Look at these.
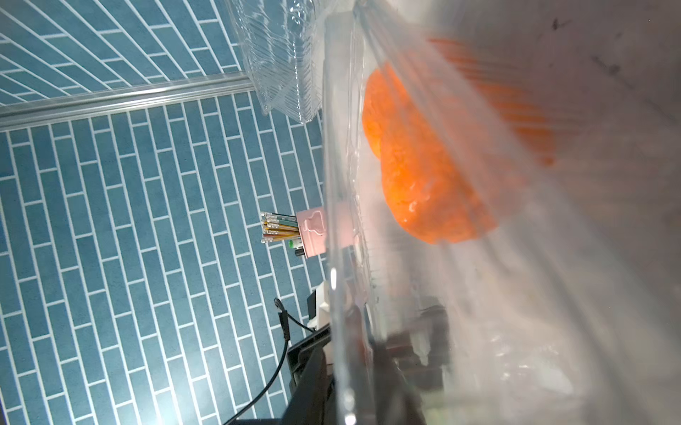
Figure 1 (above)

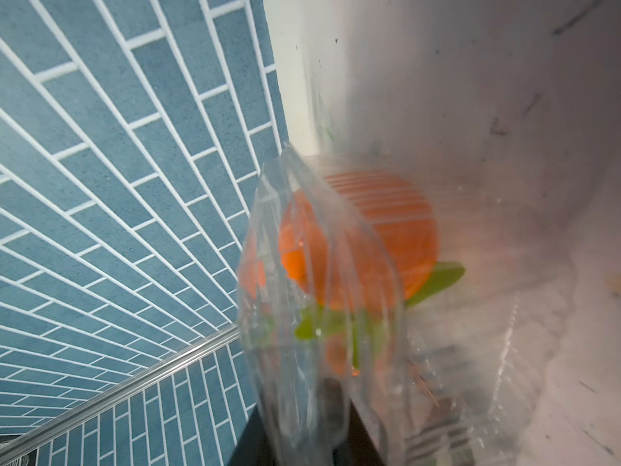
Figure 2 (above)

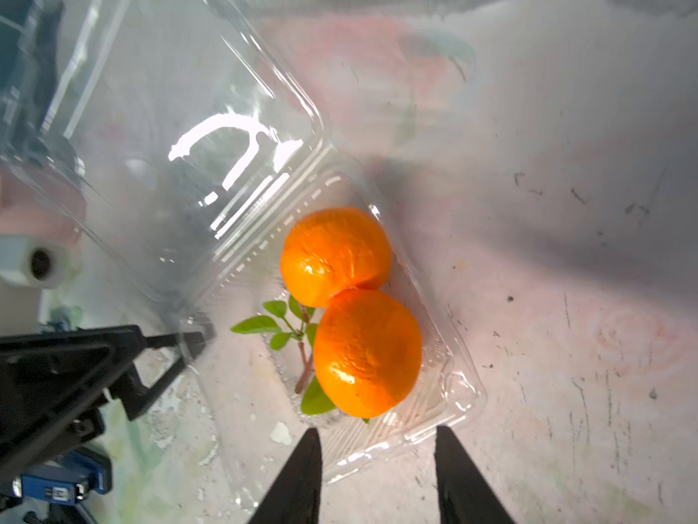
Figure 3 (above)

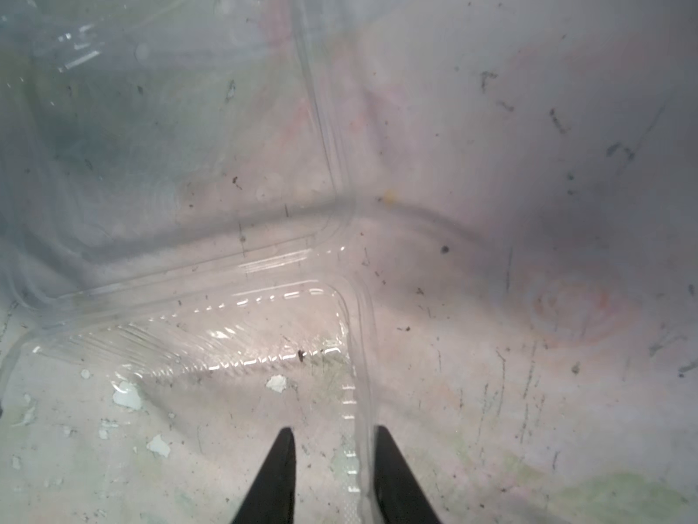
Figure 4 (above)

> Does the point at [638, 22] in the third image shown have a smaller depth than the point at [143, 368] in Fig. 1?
Yes
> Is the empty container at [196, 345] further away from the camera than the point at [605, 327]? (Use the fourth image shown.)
Yes
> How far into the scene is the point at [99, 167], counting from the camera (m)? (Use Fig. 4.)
~0.151m
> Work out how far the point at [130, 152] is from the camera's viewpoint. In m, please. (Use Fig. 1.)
~0.574m
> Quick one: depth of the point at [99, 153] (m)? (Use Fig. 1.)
~0.564m
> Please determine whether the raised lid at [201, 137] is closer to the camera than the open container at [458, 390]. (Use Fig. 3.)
No
